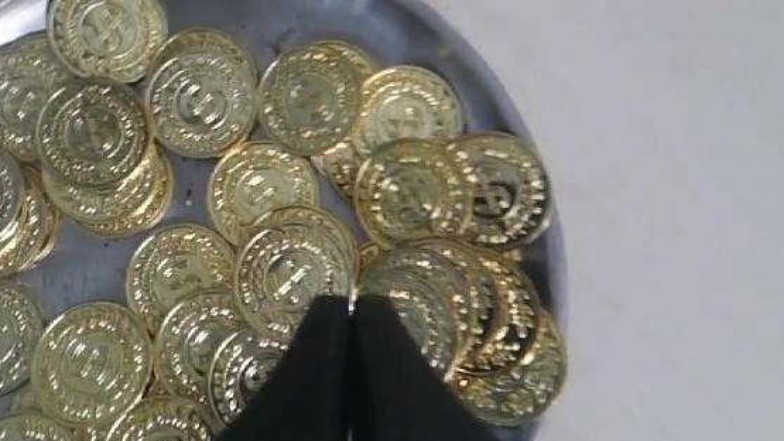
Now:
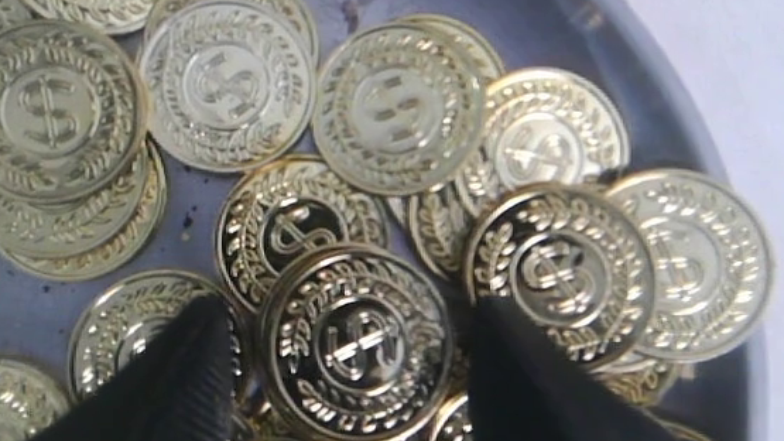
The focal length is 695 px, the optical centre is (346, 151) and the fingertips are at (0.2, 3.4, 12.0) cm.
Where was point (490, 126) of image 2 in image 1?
[370, 105]
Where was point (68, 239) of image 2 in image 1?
[115, 210]
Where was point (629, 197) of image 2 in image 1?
[461, 143]
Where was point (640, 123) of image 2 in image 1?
[466, 94]
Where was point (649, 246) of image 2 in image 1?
[471, 176]
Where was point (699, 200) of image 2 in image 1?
[505, 144]
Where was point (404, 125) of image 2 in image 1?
[315, 110]
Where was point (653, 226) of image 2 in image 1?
[477, 165]
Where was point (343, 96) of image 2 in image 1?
[276, 98]
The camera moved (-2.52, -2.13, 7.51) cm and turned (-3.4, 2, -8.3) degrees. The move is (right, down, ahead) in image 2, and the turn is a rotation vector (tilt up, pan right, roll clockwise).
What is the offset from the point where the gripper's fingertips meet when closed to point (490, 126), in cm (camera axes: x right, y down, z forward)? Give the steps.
Match in image 1: (370, 105)
Lens distortion: small
Without the rotation = (370, 105) rotated by (3.4, -2, 8.3) degrees = (355, 66)
Parallax in x = 355 - 490 = -135 px
Pixels from centre = 355 - 346 = 9 px
Depth = (focal length * move right - pixels from centre * move ahead) / parallax = (695 * (-2.52) - 9 * 7.51) / (-135) = (-1751.4 - 67.59) / (-135) = -1818.99 / (-135) = 13.5 cm
Right of the camera = (x - centre x) * depth / focal length = (490 - 346) * 13.5 / 695 = 2.8 cm
Down from the camera = (y - centre y) * depth / focal length = (126 - 151) * 13.5 / 695 = -0.5 cm
From the fingertips = (right, down, depth) - fingertips = (2.8, -0.5, 13.5) - (0.2, 3.4, 12.0) = (2.6, -3.9, 1.5) cm
Is that point where the fingertips would close? no
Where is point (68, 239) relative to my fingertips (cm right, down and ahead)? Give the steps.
Match in image 1: (115, 210)
Lens distortion: small
Without the rotation = (115, 210) rotated by (3.4, -2, 8.3) degrees = (85, 133)
Parallax in y = 133 - 239 = -106 px
Pixels from centre = 133 - 151 = -18 px
Depth = (focal length * move down - pixels from centre * move ahead) / parallax = (695 * (-2.13) - (-18) * 7.51) / (-106) = (-1480.35 - (-135.18)) / (-106) = -1345.17 / (-106) = 12.7 cm
Right of the camera = (x - centre x) * depth / focal length = (68 - 346) * 12.7 / 695 = -5.1 cm
Down from the camera = (y - centre y) * depth / focal length = (239 - 151) * 12.7 / 695 = 1.6 cm
From the fingertips = (right, down, depth) - fingertips = (-5.1, 1.6, 12.7) - (0.2, 3.4, 12.0) = (-5.3, -1.8, 0.7) cm
Is that point where the fingertips would close? no
